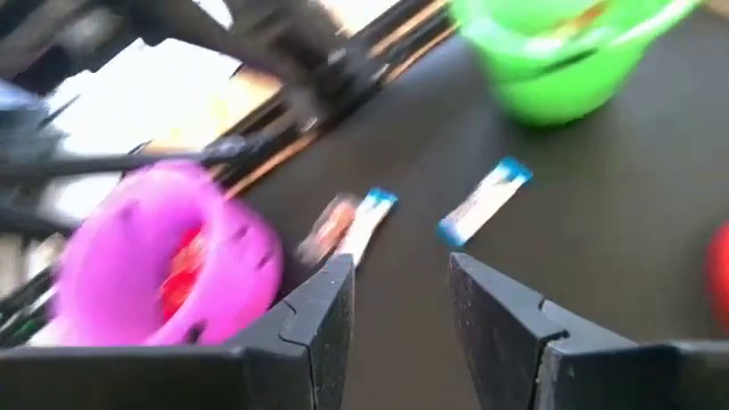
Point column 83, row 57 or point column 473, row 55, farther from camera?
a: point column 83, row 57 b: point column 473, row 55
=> b
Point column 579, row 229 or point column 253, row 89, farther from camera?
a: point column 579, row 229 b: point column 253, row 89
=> b
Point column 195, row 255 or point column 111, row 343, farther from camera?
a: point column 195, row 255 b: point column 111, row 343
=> a
